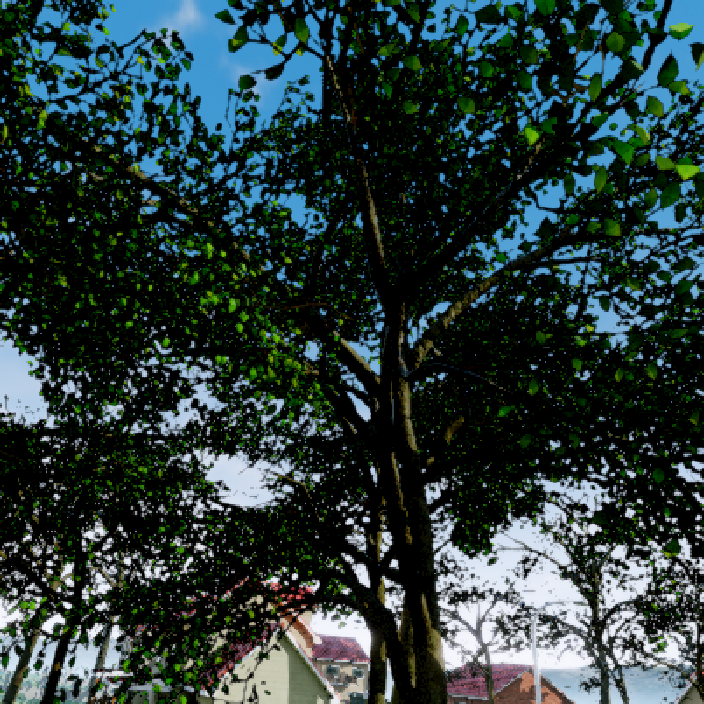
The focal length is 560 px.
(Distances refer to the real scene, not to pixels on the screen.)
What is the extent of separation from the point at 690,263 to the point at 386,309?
2.84 meters

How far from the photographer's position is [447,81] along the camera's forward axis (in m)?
8.92

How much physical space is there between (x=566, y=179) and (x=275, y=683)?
93.1 feet

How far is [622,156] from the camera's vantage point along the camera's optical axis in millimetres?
2974

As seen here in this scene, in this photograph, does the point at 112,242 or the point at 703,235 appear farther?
the point at 112,242

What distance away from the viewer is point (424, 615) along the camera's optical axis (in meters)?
9.60

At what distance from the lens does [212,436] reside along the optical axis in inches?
837

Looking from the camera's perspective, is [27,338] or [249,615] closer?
[249,615]

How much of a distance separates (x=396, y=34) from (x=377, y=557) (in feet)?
53.7

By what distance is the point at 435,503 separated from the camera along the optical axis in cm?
1921

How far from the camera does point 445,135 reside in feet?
31.8

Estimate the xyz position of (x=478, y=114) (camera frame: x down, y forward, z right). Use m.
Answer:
(-3.32, 8.58, 1.75)

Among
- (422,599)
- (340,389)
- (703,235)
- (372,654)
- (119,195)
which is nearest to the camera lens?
(703,235)

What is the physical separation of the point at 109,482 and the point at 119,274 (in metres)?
7.86

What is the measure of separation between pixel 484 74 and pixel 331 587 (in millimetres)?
13772

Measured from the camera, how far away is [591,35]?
3839mm

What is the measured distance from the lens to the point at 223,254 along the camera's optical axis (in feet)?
23.2

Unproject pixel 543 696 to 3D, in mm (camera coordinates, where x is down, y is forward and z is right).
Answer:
(35243, 55521, 19256)

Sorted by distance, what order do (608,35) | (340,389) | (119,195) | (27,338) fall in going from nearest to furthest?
1. (608,35)
2. (119,195)
3. (340,389)
4. (27,338)

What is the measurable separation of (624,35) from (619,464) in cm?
758

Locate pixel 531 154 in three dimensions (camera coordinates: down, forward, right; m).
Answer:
(-1.43, 4.50, 1.31)

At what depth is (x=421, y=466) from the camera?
11402 millimetres

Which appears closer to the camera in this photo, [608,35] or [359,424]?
[608,35]
